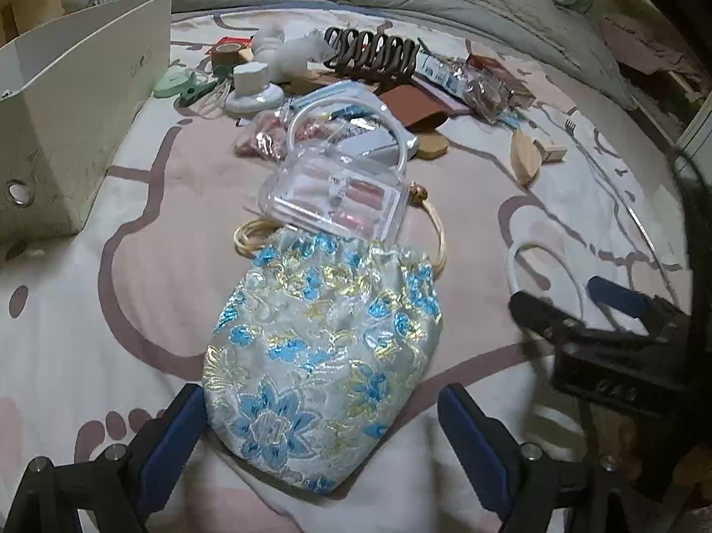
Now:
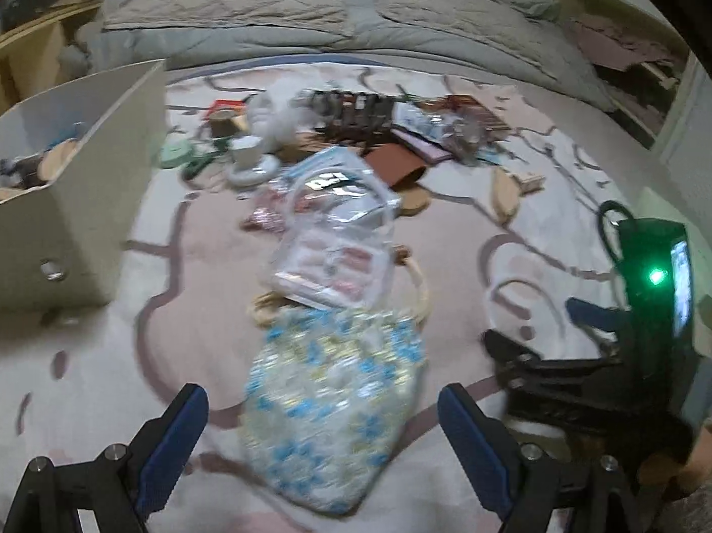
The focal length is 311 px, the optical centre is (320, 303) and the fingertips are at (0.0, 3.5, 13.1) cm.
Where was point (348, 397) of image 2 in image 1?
[349, 345]
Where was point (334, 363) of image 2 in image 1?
[336, 301]
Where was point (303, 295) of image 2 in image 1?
[302, 223]
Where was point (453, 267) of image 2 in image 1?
[474, 219]
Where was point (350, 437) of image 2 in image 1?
[347, 396]
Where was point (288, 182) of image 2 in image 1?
[292, 111]
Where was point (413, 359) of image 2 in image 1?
[430, 312]
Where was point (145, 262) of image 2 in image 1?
[123, 188]
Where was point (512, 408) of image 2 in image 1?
[557, 380]
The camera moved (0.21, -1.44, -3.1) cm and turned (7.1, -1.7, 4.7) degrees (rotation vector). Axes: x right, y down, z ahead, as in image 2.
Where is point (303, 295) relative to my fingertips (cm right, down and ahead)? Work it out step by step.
In image 1: (302, 223)
Lens distortion: small
With the camera's turn undone = (302, 223) rotated by (-7.1, 1.7, -4.7) degrees = (307, 264)
Shift in y = 264 - 295 = -31 px
Pixels from centre = 264 - 303 = -39 px
Depth = (focal length * move down - pixels from centre * move ahead) / shift = (311 * (-1.44) - (-39) * (-3.1)) / (-31) = (-447.84 - 120.9) / (-31) = -568.74 / (-31) = 18.3 cm
Right of the camera = (x - centre x) * depth / focal length = (303 - 320) * 18.3 / 311 = -1.0 cm
Down from the camera = (y - centre y) * depth / focal length = (295 - 303) * 18.3 / 311 = -0.5 cm
Offset = (right, down, depth) - fingertips = (-1.0, -0.5, 18.3) - (0.0, 3.5, 13.1) = (-1.0, -4.0, 5.2) cm
Between the fingers? no
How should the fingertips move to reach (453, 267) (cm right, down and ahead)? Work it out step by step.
In image 1: (474, 219)
Lens distortion: too large to triangulate
Depth: about 21.8 cm
Right of the camera: about 10.0 cm
Down from the camera: about -2.7 cm
Offset = (right, down, depth) - fingertips = (10.0, -2.7, 21.8) - (0.0, 3.5, 13.1) = (10.0, -6.2, 8.7) cm
Between the fingers? no
